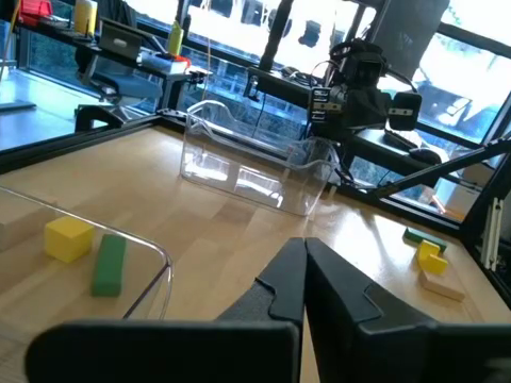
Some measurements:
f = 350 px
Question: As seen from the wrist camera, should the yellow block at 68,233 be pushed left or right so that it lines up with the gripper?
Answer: right

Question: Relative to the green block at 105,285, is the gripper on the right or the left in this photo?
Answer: right

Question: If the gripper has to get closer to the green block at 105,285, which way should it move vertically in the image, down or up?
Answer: down

